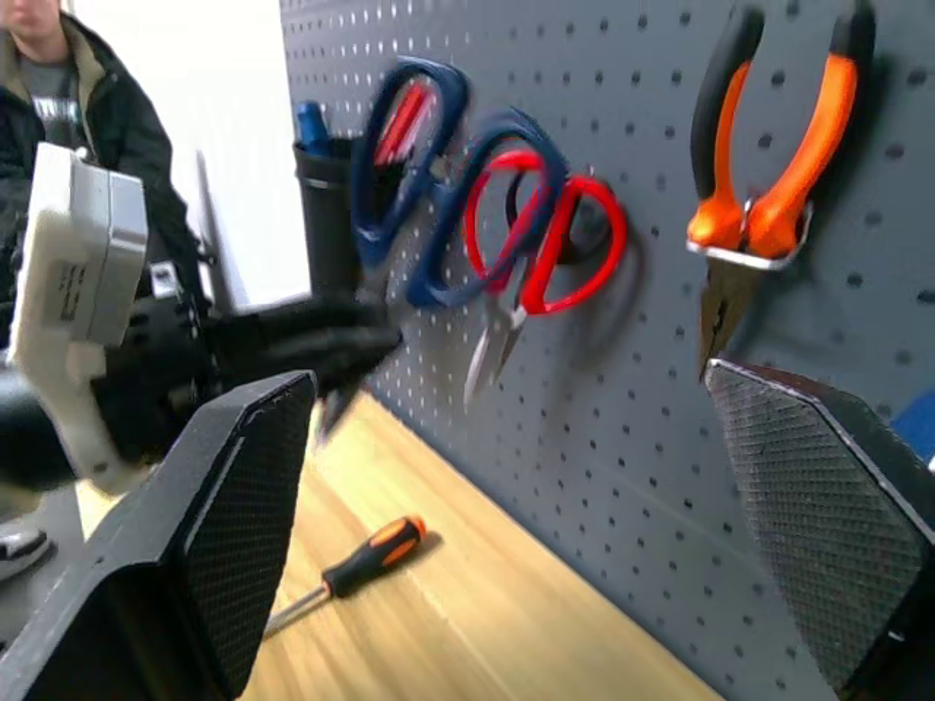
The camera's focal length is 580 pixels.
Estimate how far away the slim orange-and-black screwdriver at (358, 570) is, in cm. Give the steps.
True size ≈ 12.8 cm
Endpoints: (274, 633), (423, 523)
Size in the image = √((423 − 274)² + (633 − 523)²) = 185 px
Depth = focal length × true size / size in the image = 580 × 12.8 / 185 = 40.1 cm
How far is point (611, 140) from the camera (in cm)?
31.1
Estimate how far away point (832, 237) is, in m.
0.234
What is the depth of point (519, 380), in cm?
44.8
